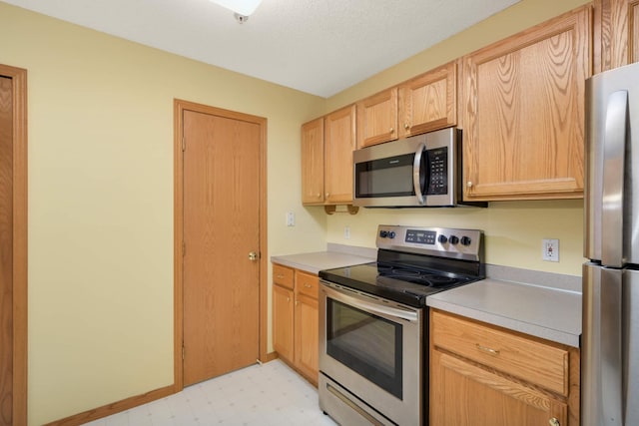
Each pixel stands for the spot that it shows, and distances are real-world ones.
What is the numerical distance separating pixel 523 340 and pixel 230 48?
7.55ft

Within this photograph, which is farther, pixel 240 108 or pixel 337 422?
pixel 240 108

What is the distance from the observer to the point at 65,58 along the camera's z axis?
1.80 m

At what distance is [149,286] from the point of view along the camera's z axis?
2082 mm

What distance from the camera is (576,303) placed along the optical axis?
4.31 feet

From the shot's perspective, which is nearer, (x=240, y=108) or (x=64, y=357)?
(x=64, y=357)

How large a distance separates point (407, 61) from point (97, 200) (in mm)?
2283

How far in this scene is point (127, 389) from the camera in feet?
6.55

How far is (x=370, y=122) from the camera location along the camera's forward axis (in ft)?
7.02

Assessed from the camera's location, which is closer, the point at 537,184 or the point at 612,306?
the point at 612,306

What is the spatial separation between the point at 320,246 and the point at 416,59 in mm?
1743

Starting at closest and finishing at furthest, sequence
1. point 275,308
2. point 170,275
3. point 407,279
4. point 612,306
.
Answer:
1. point 612,306
2. point 407,279
3. point 170,275
4. point 275,308

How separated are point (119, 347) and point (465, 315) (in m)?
2.04

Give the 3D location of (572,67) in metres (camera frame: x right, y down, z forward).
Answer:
(1.02, -0.59, 1.26)

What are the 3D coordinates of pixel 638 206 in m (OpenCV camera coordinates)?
(0.80, -0.02, 0.78)

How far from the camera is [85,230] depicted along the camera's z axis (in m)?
1.86

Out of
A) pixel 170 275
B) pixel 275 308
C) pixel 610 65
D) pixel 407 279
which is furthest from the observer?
pixel 275 308

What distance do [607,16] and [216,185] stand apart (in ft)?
7.46

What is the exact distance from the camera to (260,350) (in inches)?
102

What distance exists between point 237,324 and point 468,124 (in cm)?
213

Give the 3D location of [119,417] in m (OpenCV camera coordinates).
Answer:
(-1.23, 1.26, 1.92)

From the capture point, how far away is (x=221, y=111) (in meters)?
2.38

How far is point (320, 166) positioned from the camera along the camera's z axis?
102 inches
